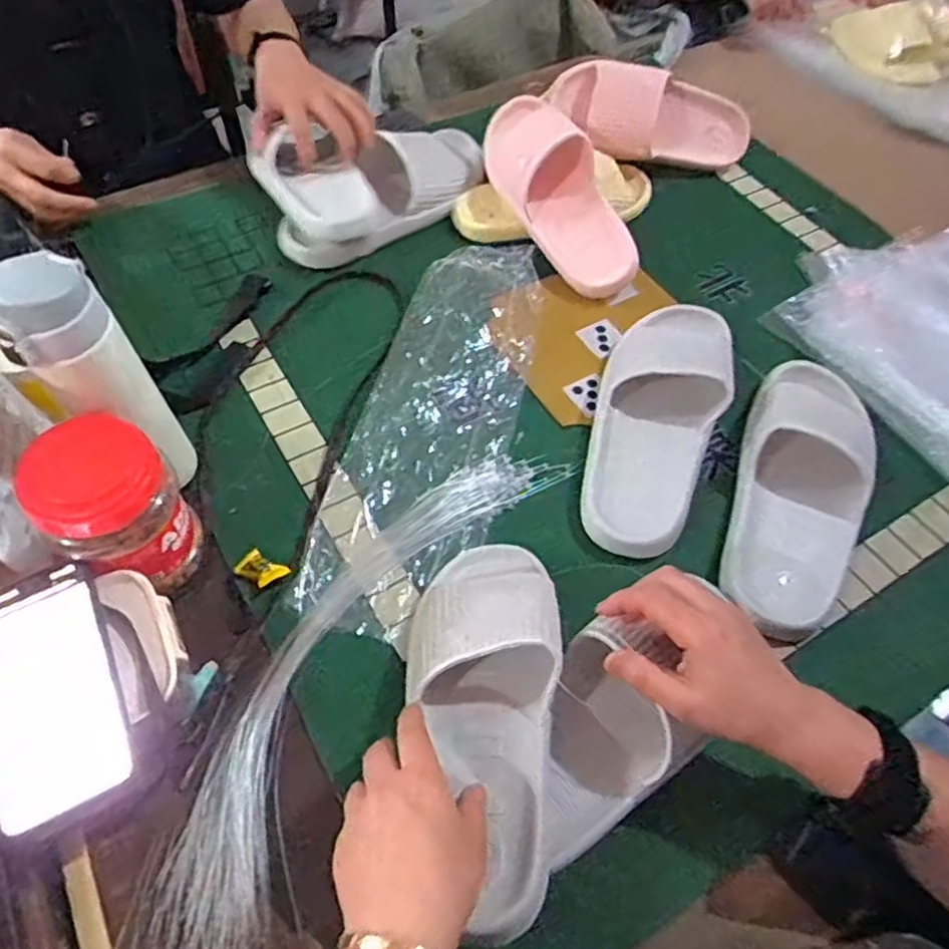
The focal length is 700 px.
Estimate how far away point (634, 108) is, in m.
0.838
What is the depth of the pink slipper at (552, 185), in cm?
78.1
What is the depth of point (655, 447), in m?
0.623
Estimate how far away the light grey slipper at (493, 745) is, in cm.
47.6
